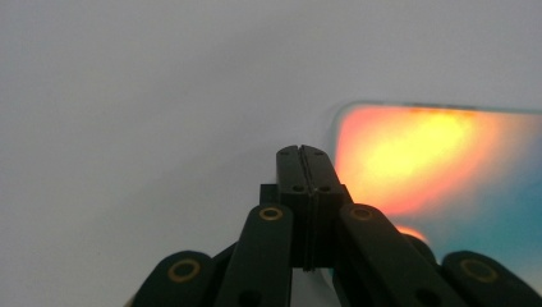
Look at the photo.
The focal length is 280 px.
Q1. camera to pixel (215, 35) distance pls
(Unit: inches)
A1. About 5.8 in.

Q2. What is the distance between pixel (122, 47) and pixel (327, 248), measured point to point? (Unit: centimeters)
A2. About 15.1 cm.

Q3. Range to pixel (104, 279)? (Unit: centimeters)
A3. About 11.4 cm.

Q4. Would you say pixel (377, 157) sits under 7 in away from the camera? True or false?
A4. True.

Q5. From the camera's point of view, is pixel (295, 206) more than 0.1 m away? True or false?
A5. False.

